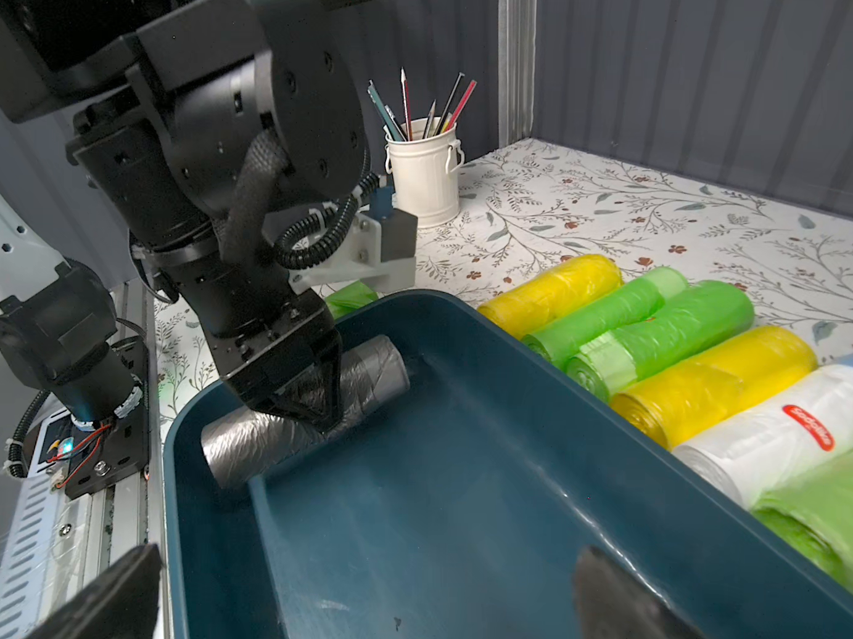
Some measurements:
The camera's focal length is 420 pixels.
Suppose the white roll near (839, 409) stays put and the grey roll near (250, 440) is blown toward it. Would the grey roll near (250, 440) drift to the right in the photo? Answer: yes
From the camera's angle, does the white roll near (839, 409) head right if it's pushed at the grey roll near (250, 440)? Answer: no
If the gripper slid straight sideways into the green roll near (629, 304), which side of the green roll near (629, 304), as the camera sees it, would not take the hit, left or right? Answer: right
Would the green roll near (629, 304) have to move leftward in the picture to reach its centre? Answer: yes
